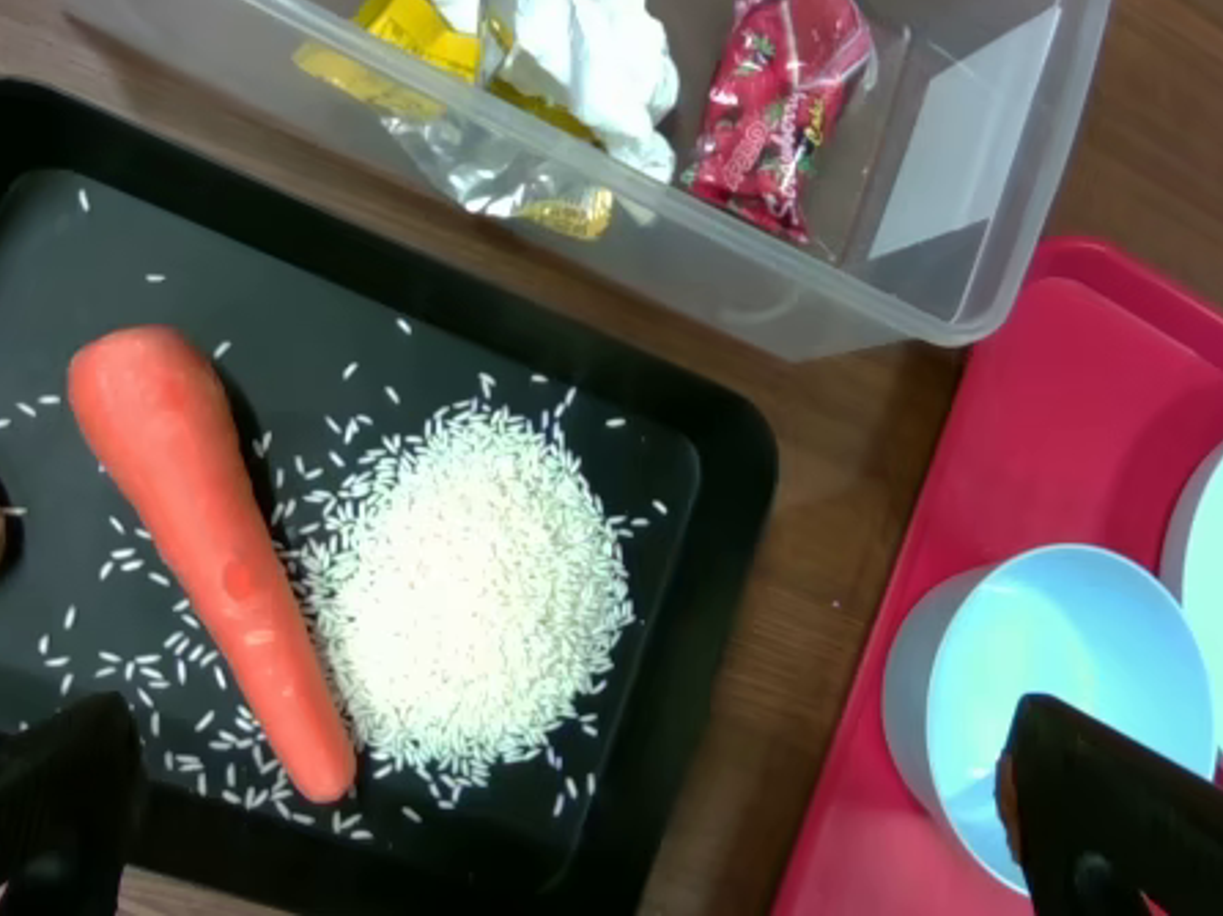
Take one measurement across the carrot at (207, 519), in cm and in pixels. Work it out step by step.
Physical size ≈ 14.8 cm
Edges: (114, 332), (343, 791)
Size in pixels = √((343 - 114)² + (791 - 332)²) = 513 px
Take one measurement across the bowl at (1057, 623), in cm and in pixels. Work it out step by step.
Physical size ≈ 11.7 cm
Edges: (906, 783), (1179, 615)
Size in pixels = √((1179 - 906)² + (783 - 615)²) = 321 px
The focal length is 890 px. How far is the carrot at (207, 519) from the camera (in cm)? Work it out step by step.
Distance from the camera = focal length × physical size / size in pixels = 890 × 14.8 / 513 = 25.7 cm
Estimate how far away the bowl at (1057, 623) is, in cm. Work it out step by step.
Distance from the camera = focal length × physical size / size in pixels = 890 × 11.7 / 321 = 32.4 cm
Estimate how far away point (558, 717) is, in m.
0.30
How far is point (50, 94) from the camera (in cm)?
25.0
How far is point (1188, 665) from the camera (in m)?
0.32
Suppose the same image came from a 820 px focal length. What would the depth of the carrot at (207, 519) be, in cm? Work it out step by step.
Distance from the camera = focal length × physical size / size in pixels = 820 × 14.8 / 513 = 23.7 cm
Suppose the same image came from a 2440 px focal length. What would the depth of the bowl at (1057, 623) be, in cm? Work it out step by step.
Distance from the camera = focal length × physical size / size in pixels = 2440 × 11.7 / 321 = 88.9 cm
